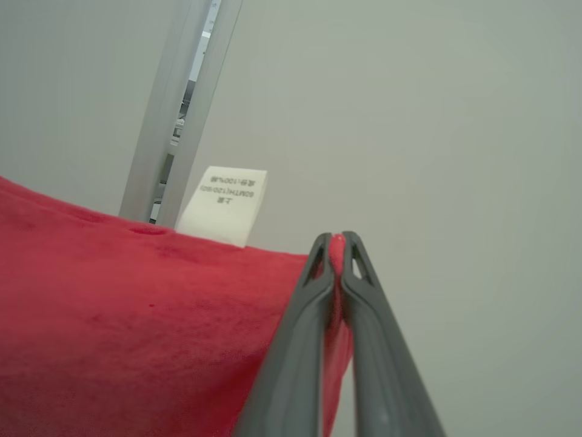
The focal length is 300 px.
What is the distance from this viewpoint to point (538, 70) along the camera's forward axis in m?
0.40

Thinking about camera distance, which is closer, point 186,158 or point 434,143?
point 434,143

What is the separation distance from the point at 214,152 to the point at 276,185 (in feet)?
0.34

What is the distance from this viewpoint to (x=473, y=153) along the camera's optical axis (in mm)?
421

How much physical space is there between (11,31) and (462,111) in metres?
0.69

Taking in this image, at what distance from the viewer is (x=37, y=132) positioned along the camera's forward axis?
47.5 centimetres

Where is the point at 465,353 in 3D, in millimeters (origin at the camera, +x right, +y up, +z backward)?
(275, -214, -440)

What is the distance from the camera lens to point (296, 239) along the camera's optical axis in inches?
17.80

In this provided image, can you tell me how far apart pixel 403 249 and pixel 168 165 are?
14.79 inches

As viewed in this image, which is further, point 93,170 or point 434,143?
point 93,170

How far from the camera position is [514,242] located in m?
0.42

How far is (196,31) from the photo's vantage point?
469 mm

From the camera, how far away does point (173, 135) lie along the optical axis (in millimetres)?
468

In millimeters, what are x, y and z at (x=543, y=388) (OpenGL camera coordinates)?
(412, -280, -432)

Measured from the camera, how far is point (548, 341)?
42.7 centimetres

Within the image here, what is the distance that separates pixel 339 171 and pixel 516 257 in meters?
0.31

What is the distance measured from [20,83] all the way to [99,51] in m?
0.13

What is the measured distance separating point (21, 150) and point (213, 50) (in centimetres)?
32.4

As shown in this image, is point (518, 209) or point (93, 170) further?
point (93, 170)

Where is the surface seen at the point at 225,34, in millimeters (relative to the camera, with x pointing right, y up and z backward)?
(-97, 277, -458)

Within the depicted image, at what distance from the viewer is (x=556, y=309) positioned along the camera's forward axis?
16.62 inches
